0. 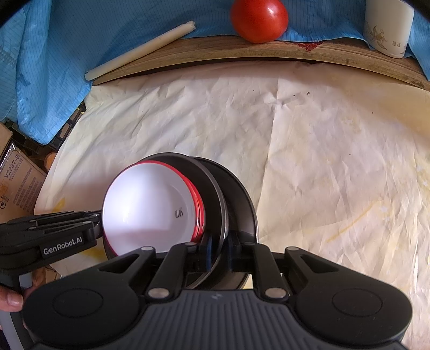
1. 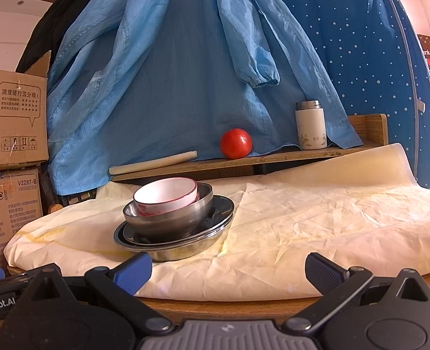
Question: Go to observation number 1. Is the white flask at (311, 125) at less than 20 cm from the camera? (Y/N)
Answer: N

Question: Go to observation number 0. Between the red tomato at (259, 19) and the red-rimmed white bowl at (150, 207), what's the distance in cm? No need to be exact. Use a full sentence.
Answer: The red tomato at (259, 19) and the red-rimmed white bowl at (150, 207) sit about 23 cm from each other.

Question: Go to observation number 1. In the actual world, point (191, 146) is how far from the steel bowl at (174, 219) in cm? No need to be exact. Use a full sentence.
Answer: The distance from point (191, 146) to the steel bowl at (174, 219) is 37 cm.

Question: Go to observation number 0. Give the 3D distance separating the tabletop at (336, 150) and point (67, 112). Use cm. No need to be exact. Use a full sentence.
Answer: A string stretched from the tabletop at (336, 150) to point (67, 112) would measure 47 cm.

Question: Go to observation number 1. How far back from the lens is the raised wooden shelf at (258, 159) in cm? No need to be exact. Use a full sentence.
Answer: From the lens, the raised wooden shelf at (258, 159) is about 51 cm away.

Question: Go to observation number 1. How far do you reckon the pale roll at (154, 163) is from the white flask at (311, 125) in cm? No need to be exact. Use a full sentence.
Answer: From the pale roll at (154, 163) to the white flask at (311, 125) it is 38 cm.

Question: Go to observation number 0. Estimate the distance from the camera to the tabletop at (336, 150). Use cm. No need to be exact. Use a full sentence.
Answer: From where the picture was taken, the tabletop at (336, 150) is about 19 cm away.

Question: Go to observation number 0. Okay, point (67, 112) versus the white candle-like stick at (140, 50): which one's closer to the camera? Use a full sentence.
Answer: Between point (67, 112) and the white candle-like stick at (140, 50), the one closer to the camera is the white candle-like stick at (140, 50).

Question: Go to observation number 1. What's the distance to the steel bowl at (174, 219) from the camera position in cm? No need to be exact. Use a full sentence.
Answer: The steel bowl at (174, 219) has a depth from the camera of 28 cm.

